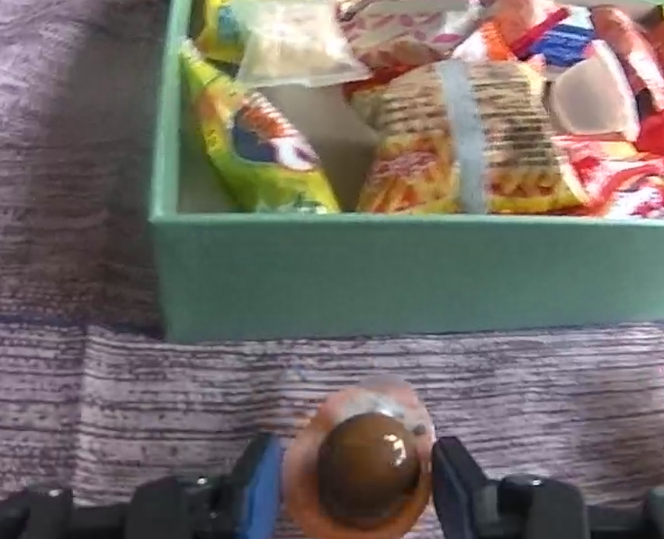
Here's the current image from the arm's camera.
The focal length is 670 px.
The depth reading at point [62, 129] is 263 mm.
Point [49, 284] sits 214 mm from the camera.
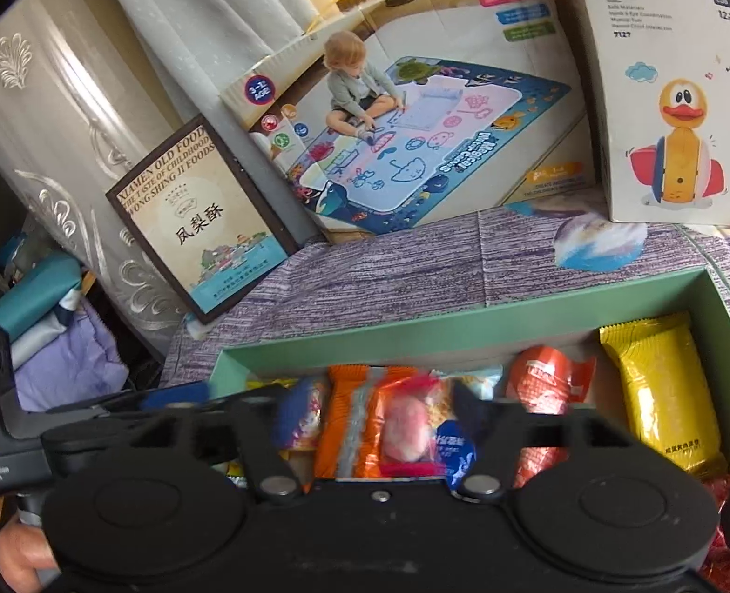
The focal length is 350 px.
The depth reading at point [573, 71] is 202 mm.
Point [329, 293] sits 353 mm from the camera.
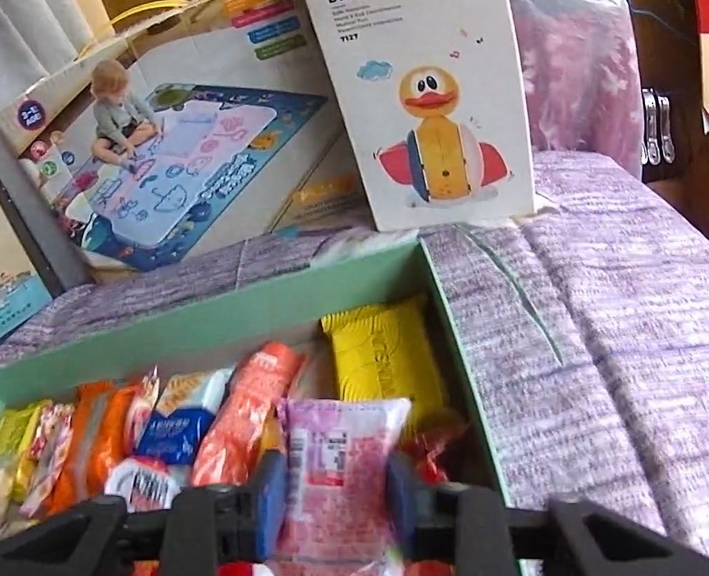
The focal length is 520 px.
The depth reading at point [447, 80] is 349 mm.
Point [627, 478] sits 218 mm from the camera.
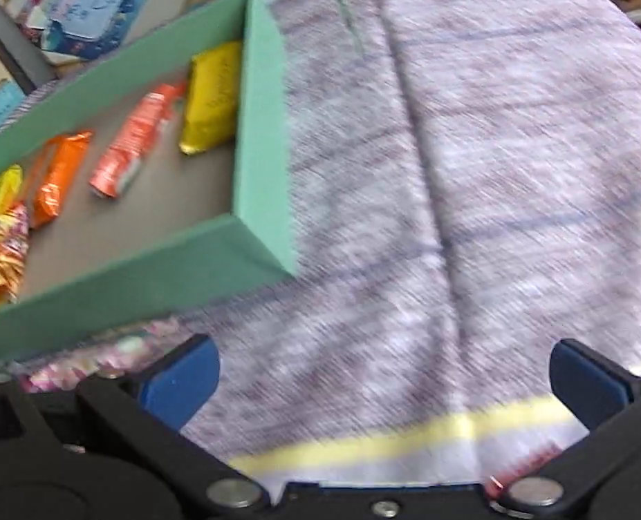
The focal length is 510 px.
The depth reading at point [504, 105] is 272 mm.
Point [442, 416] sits 194 mm from the camera.
